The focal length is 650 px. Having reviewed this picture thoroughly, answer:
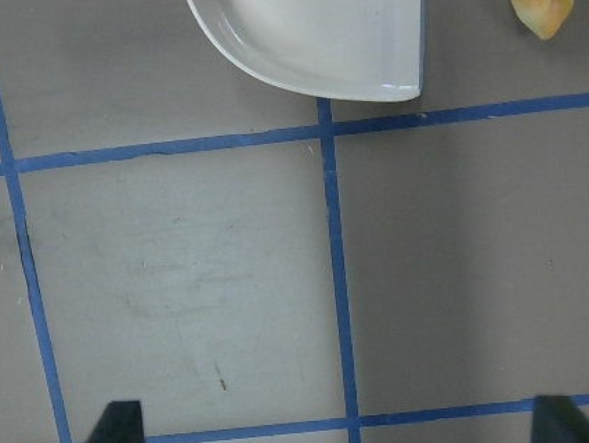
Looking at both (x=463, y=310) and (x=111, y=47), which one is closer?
(x=111, y=47)

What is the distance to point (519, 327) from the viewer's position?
19.97 inches

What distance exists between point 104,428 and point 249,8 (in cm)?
38.0

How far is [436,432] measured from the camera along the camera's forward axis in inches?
20.73

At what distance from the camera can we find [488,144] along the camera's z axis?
0.479 meters

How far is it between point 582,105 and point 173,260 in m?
0.324

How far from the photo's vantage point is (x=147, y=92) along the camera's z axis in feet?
1.552

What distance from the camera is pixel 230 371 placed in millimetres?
517

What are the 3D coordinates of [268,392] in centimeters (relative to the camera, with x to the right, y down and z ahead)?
(-2.1, 13.9, 52.1)

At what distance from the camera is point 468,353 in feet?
1.680

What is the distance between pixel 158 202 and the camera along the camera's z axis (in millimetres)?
490

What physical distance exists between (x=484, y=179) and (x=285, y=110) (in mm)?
157

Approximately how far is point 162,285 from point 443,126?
0.245m

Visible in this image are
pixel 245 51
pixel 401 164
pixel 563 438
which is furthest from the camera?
pixel 401 164

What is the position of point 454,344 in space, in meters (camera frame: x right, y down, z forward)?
(0.127, 0.097, 0.511)

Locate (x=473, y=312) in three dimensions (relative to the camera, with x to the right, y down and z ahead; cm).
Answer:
(14.0, 7.1, 50.5)

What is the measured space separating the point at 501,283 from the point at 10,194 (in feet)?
1.252

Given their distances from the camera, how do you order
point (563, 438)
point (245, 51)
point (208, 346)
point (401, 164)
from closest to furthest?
1. point (563, 438)
2. point (245, 51)
3. point (401, 164)
4. point (208, 346)

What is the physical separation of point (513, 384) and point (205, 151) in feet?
1.004

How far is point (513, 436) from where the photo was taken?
527 millimetres

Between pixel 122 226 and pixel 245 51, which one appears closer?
pixel 245 51

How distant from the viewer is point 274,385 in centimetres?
52.0
